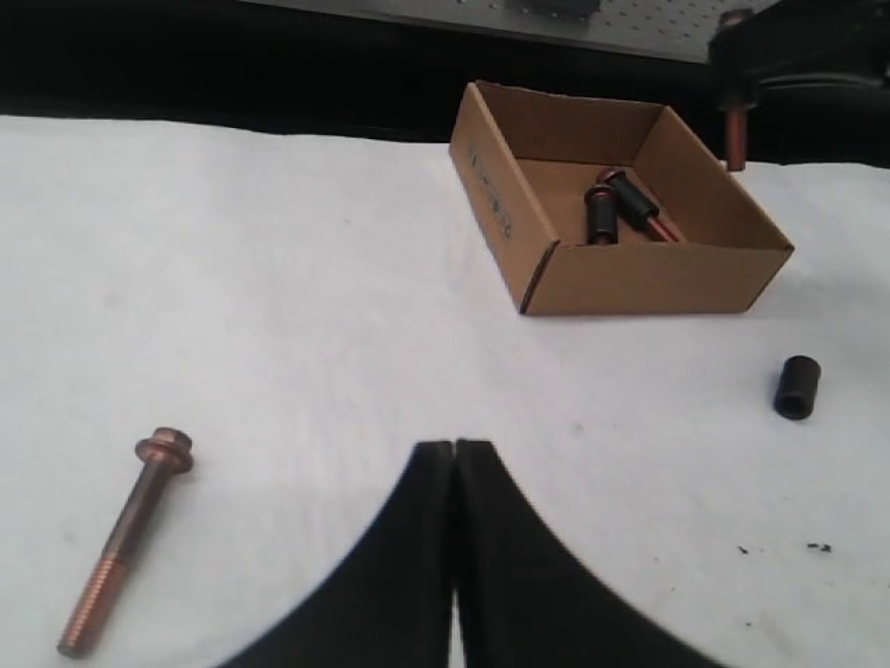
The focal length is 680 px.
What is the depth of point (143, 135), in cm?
39.7
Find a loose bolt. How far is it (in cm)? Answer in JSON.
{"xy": [124, 540], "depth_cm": 22.7}
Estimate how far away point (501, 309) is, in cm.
36.5
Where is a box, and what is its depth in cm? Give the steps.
Location: (652, 279)
Endpoints: (467, 193), (786, 236)
Size in the image = √((786 - 467)² + (236 - 193)²) = 322 px
Physical size ≈ 18.4 cm
Depth = focal length × physical size / size in the image = 680 × 18.4 / 322 = 38.9 cm
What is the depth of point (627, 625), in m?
0.07
